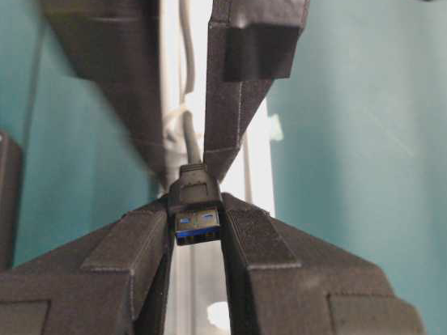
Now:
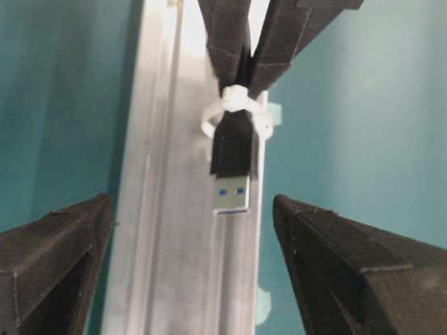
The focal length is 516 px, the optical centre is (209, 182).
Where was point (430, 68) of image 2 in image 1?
[431, 213]
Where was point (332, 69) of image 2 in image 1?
[339, 228]
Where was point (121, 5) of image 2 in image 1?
[142, 195]
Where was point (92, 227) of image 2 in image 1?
on the gripper
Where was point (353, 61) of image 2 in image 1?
[357, 218]
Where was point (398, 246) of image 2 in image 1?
on the gripper
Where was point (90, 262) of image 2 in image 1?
on the gripper
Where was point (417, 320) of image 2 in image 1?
on the gripper
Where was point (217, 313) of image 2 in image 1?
out of view
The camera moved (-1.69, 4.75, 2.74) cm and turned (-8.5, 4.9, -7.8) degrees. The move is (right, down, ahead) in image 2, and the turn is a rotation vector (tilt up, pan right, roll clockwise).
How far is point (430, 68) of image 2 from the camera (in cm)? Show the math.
Match in image 1: (431, 213)
Lens distortion: small
Corrected for the turn = (431, 213) rotated by (8.5, -4.9, 7.8) degrees = (379, 163)
Parallax in y = 163 - 68 = 95 px
Pixels from centre = 163 - 182 = -19 px
Depth = (focal length * move down - pixels from centre * move ahead) / parallax = (516 * 4.75 - (-19) * 2.74) / 95 = (2451 - (-52.06)) / 95 = 2503.06 / 95 = 26.3 cm
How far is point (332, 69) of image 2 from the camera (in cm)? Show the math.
Match in image 1: (339, 228)
Lens distortion: small
Corrected for the turn = (339, 228) rotated by (8.5, -4.9, 7.8) degrees = (290, 165)
Parallax in y = 165 - 69 = 96 px
Pixels from centre = 165 - 182 = -17 px
Depth = (focal length * move down - pixels from centre * move ahead) / parallax = (516 * 4.75 - (-17) * 2.74) / 96 = (2451 - (-46.58)) / 96 = 2497.58 / 96 = 26.0 cm
